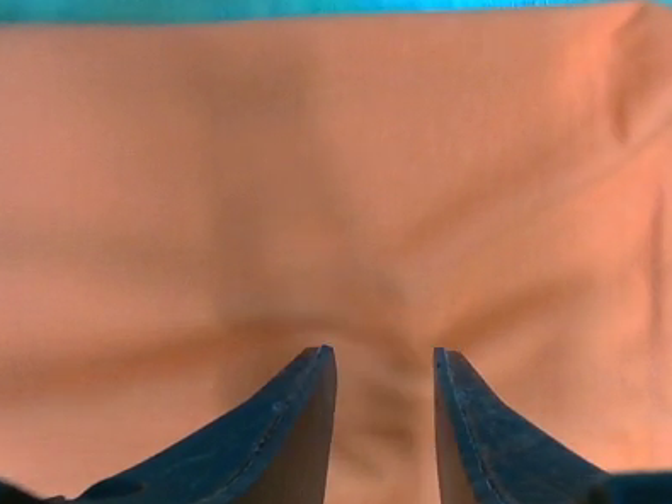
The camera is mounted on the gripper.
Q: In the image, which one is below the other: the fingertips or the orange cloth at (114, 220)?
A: the fingertips
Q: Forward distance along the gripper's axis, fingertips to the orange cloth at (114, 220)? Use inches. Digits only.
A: 1.5
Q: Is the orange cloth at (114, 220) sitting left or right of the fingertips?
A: left
